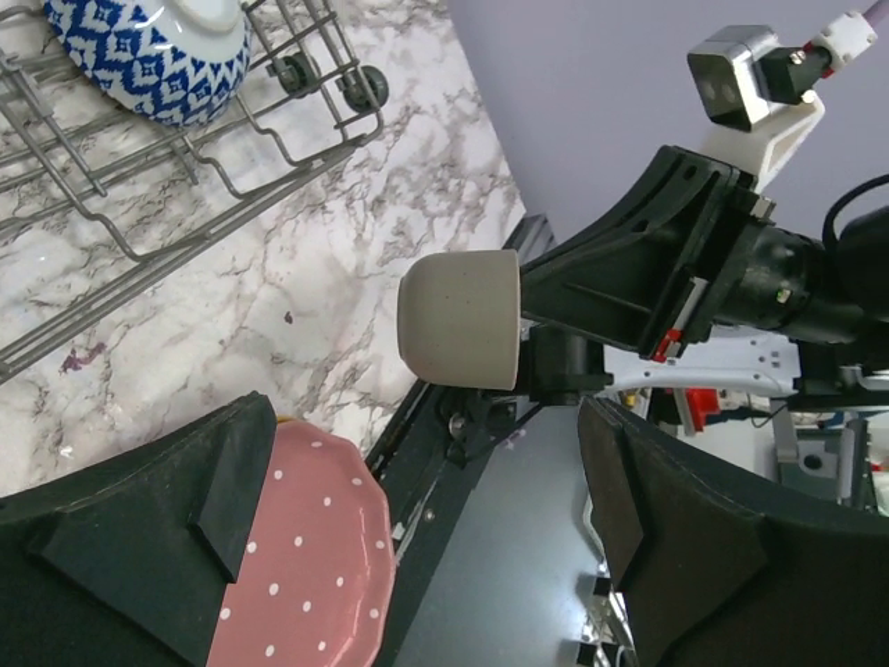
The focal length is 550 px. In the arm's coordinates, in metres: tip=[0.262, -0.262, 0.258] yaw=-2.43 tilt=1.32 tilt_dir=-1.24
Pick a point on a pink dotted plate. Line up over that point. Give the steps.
Pink dotted plate: pixel (307, 603)
Where the gripper would land: (58, 440)
Offset right in the picture ≈ 0.140 m
Offset up in the picture ≈ -0.098 m
Picture right, in the arm's axes = (cos(yaw), sin(yaw)) = (cos(-2.43), sin(-2.43)) = (-0.757, -0.653)
Picture up, in the arm's axes = (-sin(yaw), cos(yaw)) = (0.653, -0.757)
Move = offset right × picture right + offset up × picture up = 0.140 × (-0.757, -0.653) + (-0.098) × (0.653, -0.757) = (-0.170, -0.017) m
Goal = tip + move = (0.262, -0.262) + (-0.170, -0.017) = (0.092, -0.279) m
Length of the move = √((-0.170)² + (-0.017)²) = 0.171 m
Lined up before the move (within 0.02 m)? 0.171 ≥ 0.02, so no
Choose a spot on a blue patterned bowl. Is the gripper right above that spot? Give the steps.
Blue patterned bowl: pixel (171, 59)
Where the gripper would land: (58, 440)
Offset right in the picture ≈ 0.000 m
Offset up in the picture ≈ 0.204 m
Picture right, in the arm's axes = (cos(yaw), sin(yaw)) = (cos(-2.43), sin(-2.43)) = (-0.757, -0.653)
Picture up, in the arm's axes = (-sin(yaw), cos(yaw)) = (0.653, -0.757)
Move = offset right × picture right + offset up × picture up = 0.000 × (-0.757, -0.653) + 0.204 × (0.653, -0.757) = (0.133, -0.154) m
Goal = tip + move = (0.262, -0.262) + (0.133, -0.154) = (0.395, -0.416) m
Length of the move = √(0.133² + (-0.154)²) = 0.203 m
Lined up (within 0.02 m)? 0.203 ≥ 0.02, so no
